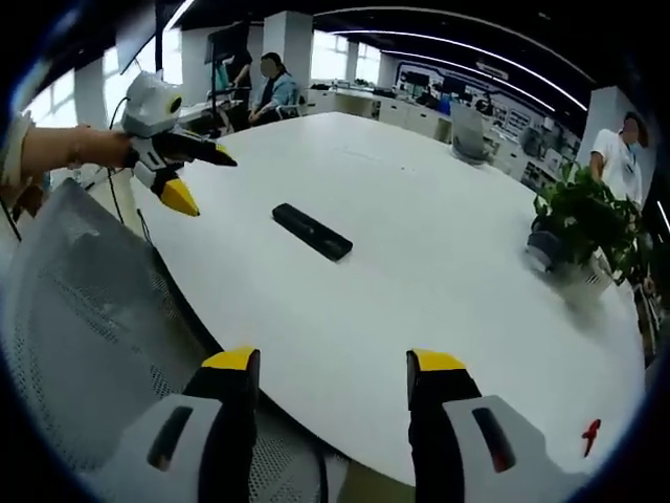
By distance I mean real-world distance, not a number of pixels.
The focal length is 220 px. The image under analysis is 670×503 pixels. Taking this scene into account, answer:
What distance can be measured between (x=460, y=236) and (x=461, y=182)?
297 millimetres

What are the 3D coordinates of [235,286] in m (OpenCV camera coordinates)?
(-0.128, 0.046, 0.262)

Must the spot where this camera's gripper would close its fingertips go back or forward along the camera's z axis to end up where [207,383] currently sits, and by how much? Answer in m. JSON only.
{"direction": "back", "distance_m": 0.058}

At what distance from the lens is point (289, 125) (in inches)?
33.69

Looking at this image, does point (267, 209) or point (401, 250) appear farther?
point (267, 209)

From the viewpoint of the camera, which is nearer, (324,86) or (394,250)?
(394,250)

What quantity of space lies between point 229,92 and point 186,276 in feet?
6.440

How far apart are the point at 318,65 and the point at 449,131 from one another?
3.373 meters

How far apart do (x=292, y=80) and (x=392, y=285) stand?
229.6 cm

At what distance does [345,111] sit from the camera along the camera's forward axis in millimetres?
2890

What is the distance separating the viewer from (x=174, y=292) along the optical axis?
246 mm

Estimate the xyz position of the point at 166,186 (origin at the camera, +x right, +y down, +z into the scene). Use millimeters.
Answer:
(-170, -66, 170)

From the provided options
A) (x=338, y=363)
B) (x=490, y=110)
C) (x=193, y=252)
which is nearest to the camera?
(x=338, y=363)

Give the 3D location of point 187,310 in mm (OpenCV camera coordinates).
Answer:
(-190, 78, 233)

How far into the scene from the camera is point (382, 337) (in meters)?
0.230

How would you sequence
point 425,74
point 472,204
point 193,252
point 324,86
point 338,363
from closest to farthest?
point 338,363 → point 193,252 → point 472,204 → point 324,86 → point 425,74

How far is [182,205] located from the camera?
18.2 centimetres

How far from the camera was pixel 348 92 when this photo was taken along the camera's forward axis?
2691 millimetres

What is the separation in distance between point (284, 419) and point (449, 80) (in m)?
5.768

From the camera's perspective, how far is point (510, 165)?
168.1cm

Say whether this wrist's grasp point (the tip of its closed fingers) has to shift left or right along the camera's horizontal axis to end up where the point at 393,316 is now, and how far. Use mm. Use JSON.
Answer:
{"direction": "right", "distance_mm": 60}

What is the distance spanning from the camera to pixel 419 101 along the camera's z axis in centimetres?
282.7

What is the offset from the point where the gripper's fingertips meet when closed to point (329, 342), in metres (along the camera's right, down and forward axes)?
(-0.017, 0.043, 0.096)

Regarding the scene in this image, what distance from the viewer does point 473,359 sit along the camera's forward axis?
0.680 feet

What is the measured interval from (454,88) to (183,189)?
18.330 feet

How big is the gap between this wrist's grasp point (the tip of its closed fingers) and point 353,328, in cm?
11.5
